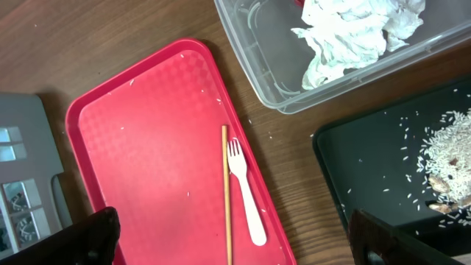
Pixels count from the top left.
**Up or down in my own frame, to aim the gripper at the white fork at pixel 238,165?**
Down.

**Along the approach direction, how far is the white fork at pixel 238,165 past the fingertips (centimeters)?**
22.8cm.

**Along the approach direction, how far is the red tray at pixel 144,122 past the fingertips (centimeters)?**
29.8cm.

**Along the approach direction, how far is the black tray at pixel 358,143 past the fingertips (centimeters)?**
21.5cm.

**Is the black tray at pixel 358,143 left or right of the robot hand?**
Right.

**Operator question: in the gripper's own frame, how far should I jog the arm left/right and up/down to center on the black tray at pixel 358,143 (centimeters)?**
Right: 16.8cm and down: 7.6cm.

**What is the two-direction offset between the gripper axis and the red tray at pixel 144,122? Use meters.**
Left: 0.151m and down: 0.081m.

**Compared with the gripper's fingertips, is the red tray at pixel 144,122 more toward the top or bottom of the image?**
Top.

